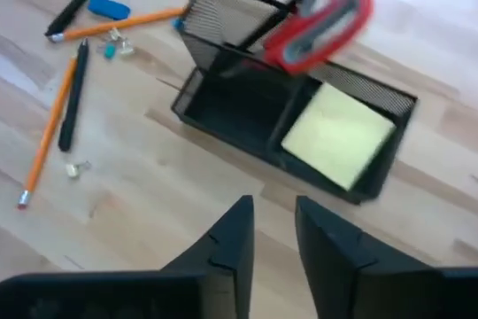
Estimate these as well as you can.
- To line the hand up with the organizer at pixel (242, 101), how far left or right, and how far up or down, in centimeters? Leave out the unit. Count left and down as positive.
= [2.3, -0.3]
- From the tips of the fingers, how far forward along the approach axis is the black pen at pixel (69, 123), in centimeters? Leave out the unit.
= 22.0
- Must the end effector translate rightward to align with the black pen at pixel (69, 123)?
= no
- Tell me how far into the scene the organizer sits, measured from the camera. Use centimeters. Leave out the unit.
= 31.7
